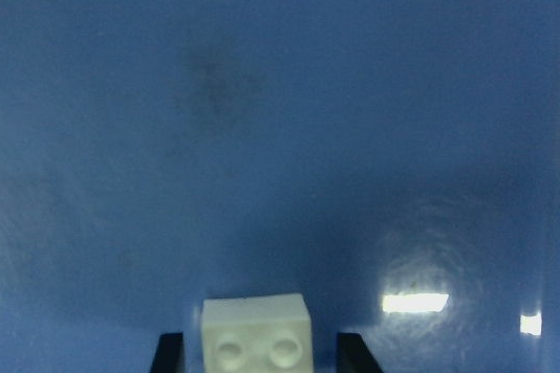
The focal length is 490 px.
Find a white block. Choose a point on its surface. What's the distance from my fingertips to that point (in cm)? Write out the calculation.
Where the fingertips would meet: at (264, 356), depth ≈ 16.0 cm
White block: at (256, 337), depth ≈ 14.1 cm
Forward = object depth − fingertip depth = 14.1 − 16.0 = -1.9 cm
Right of the fingertips ≈ -0.4 cm
Down from the fingertips ≈ -1.2 cm
Total distance = √(forward² + right² + down²) = √((-1.9)² + (-0.4)² + (-1.2)²) = 2.3 cm
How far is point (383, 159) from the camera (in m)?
0.153
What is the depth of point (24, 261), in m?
0.160
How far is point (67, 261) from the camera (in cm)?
15.9
